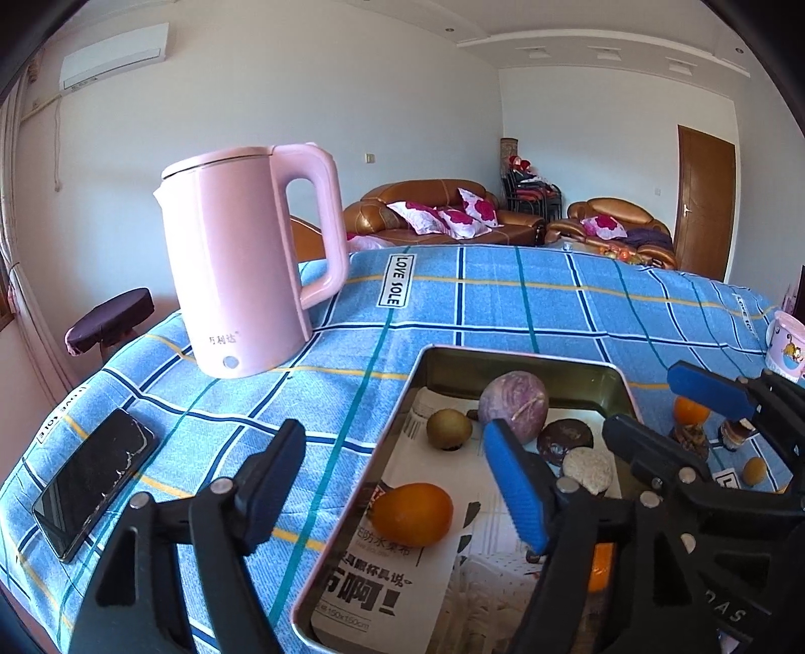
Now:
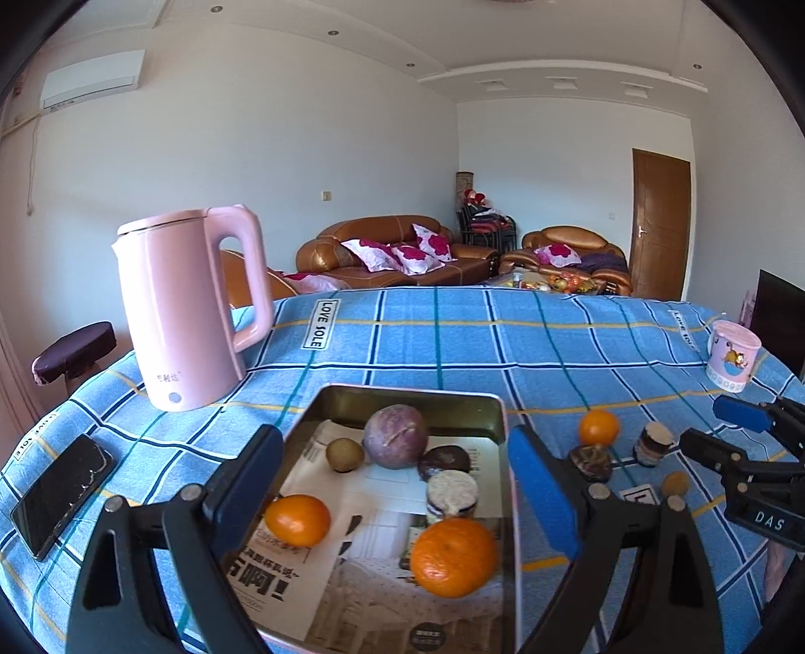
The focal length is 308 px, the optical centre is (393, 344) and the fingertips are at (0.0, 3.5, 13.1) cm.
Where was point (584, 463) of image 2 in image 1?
[688, 442]
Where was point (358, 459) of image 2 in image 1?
[465, 434]
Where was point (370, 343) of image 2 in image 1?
[454, 302]
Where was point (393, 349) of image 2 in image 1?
[480, 310]
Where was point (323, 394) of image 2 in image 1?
[425, 357]
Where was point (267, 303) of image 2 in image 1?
[343, 253]
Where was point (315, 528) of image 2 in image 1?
[434, 523]
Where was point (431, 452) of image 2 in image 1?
[551, 426]
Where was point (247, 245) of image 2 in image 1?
[322, 186]
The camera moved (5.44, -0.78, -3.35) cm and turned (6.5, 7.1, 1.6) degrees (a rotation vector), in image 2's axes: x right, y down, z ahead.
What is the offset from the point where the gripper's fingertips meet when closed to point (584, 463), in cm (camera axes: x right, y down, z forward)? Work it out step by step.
Match in image 1: (688, 442)
Lens distortion: too large to triangulate
Depth ≈ 18.6 cm
Right of the camera ≈ 14.3 cm
Down from the camera ≈ 9.0 cm
Offset = (right, down, depth) − fingertips = (14.3, 9.0, 18.6) − (0.0, 3.5, 13.1) = (14.3, 5.5, 5.5) cm
Between the fingers? no
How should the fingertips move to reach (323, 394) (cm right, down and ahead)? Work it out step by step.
Match in image 1: (425, 357)
Lens distortion: small
With the camera's turn undone = (425, 357) rotated by (-6.5, -7.1, -1.6) degrees = (388, 392)
Shift in x = 388 − 323 = 65 px
Pixels from centre = 388 − 393 = -5 px
Depth = (focal length × move right − pixels from centre × move ahead) / shift = (308 × 5.44 − (-5) × (-3.35)) / 65 = (1675.52 − 16.75) / 65 = 1658.77 / 65 = 25.5 cm
Right of the camera ≈ -6.0 cm
Down from the camera ≈ 4.3 cm
Offset = (right, down, depth) − fingertips = (-6.0, 4.3, 25.5) − (0.0, 3.5, 13.1) = (-6.0, 0.8, 12.4) cm
Between the fingers? no
